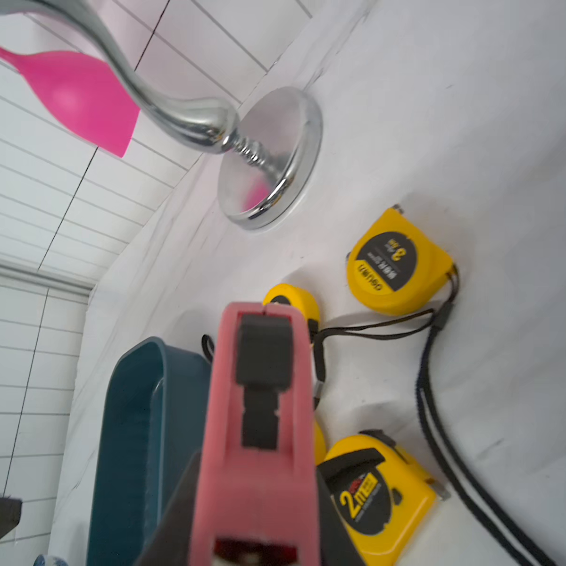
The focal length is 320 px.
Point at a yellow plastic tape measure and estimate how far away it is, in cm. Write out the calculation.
Location: (399, 266)
Opposite edges: (362, 237), (427, 300)
Size in the image = √((427 - 362)² + (300 - 237)²) = 91 px
Real size ≈ 5.6 cm
Depth = focal length · real size / size in the image = 320 · 5.6 / 91 = 19.7 cm
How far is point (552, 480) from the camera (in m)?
0.140
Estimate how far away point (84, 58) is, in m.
0.309
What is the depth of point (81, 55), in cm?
31.0
